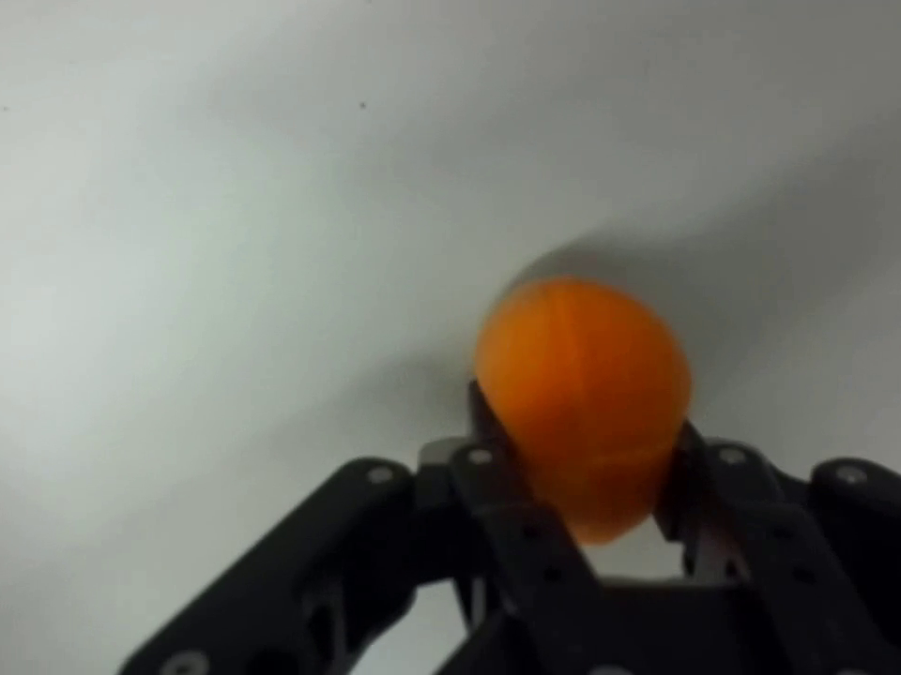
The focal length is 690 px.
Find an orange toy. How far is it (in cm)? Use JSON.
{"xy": [579, 359], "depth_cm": 14.3}
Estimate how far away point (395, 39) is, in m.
0.154
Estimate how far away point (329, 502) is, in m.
0.112
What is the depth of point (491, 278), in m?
0.171
